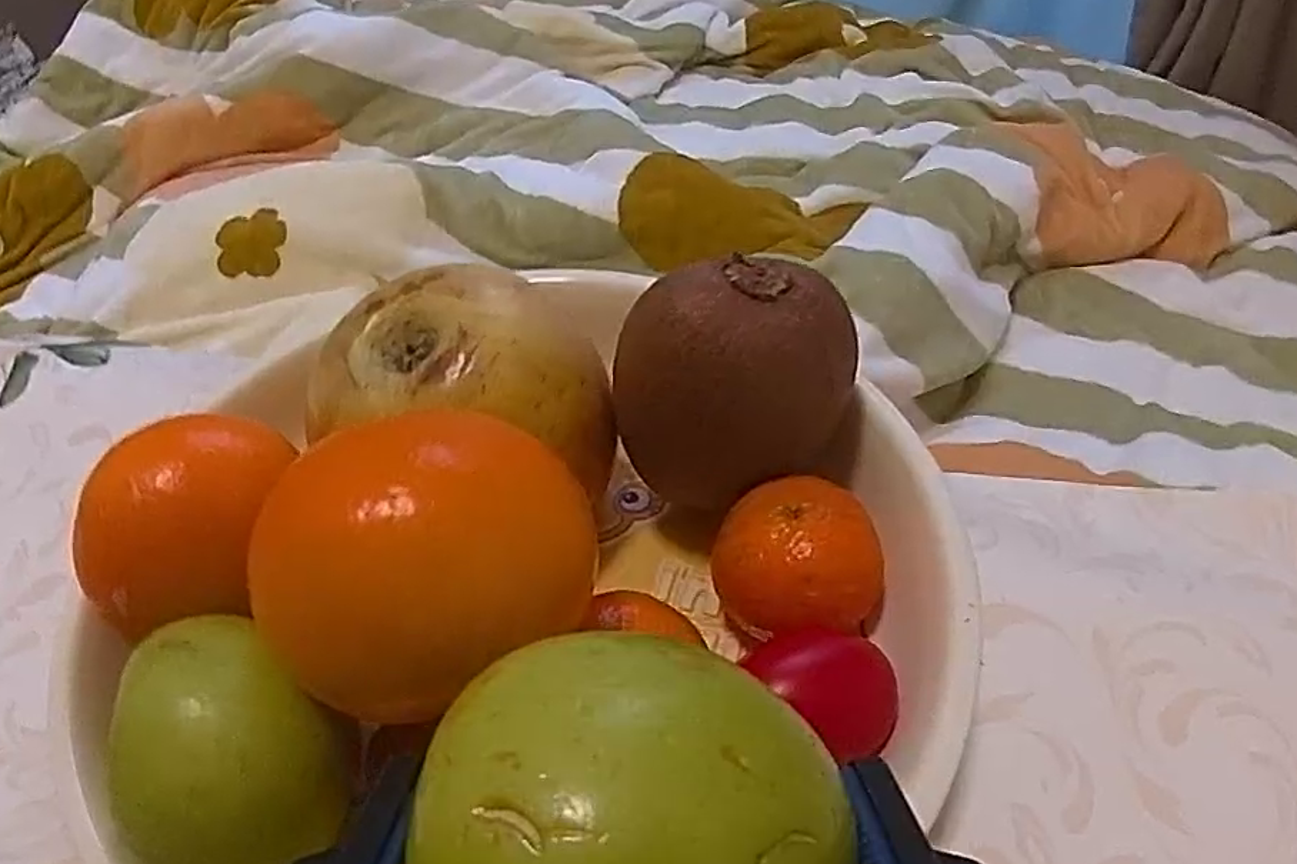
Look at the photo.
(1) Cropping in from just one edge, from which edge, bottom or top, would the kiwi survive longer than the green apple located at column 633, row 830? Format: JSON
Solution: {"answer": "bottom"}
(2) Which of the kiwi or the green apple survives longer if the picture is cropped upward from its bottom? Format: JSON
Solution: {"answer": "the kiwi"}
